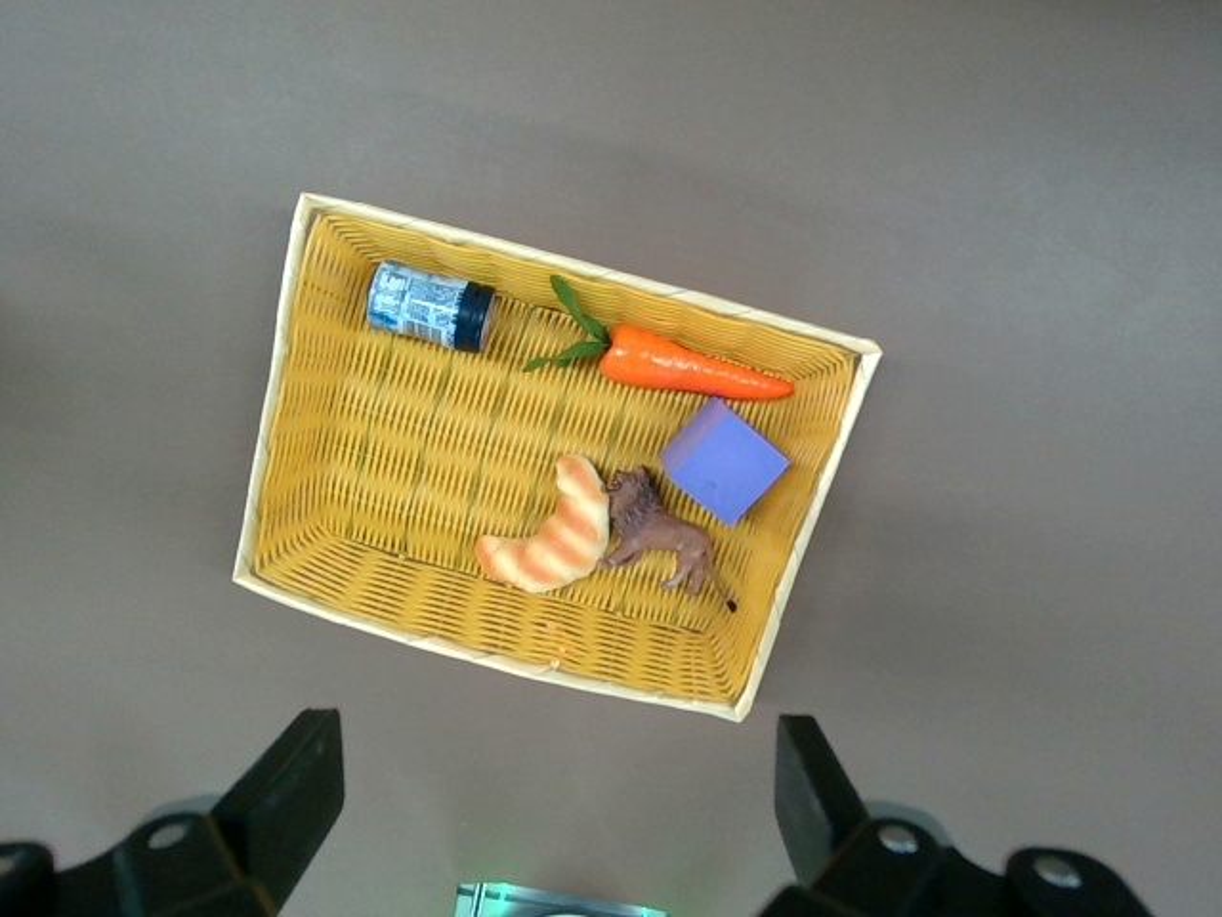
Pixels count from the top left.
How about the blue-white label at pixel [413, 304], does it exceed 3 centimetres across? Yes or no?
yes
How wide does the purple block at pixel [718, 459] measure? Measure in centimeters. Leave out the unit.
7.1
